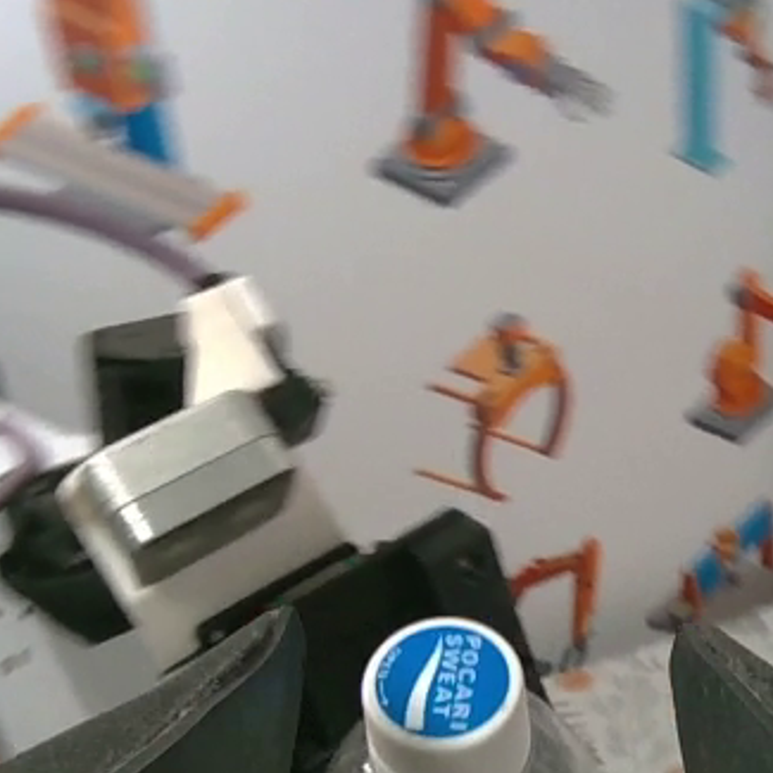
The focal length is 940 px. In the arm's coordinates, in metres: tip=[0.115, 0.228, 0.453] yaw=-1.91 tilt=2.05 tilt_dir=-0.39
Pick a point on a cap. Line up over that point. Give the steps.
Cap: pixel (445, 683)
Where the gripper would land: (498, 750)
Gap right in the image ≈ -0.009 m
Gap up in the image ≈ 0.012 m
Image right, in the arm's axes = (cos(yaw), sin(yaw)) = (cos(-1.91), sin(-1.91)) = (-0.333, -0.943)
Image up, in the arm's axes = (-sin(yaw), cos(yaw)) = (0.943, -0.333)
Move = gap right × image right + gap up × image up = -0.009 × (-0.333, -0.943) + 0.012 × (0.943, -0.333) = (0.014, 0.004) m
New position = tip + move = (0.115, 0.228) + (0.014, 0.004) = (0.129, 0.232) m
Length of the move = √(0.014² + 0.004²) = 0.015 m
Already lined up (within 0.02 m)? 0.015 < 0.02, so yes
